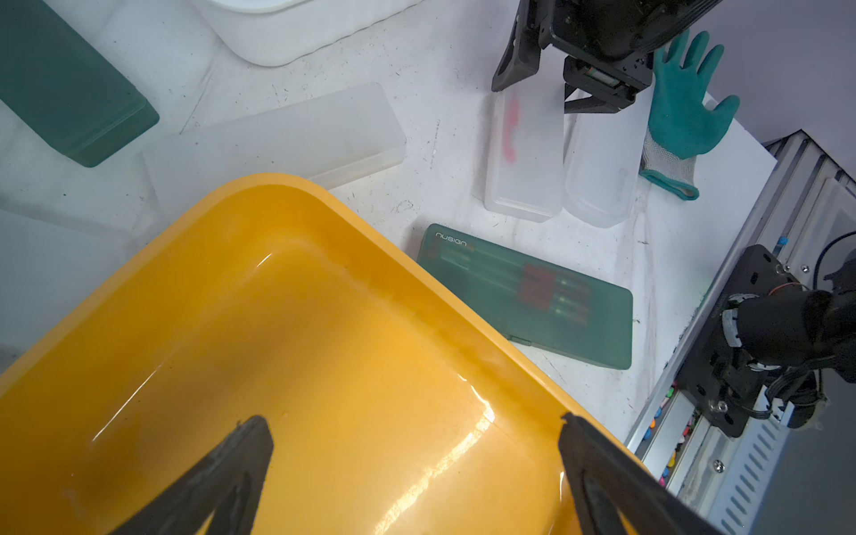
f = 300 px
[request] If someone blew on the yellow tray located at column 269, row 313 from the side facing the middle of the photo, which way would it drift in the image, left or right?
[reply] Left
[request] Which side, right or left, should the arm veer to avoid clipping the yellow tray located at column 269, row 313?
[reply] Right
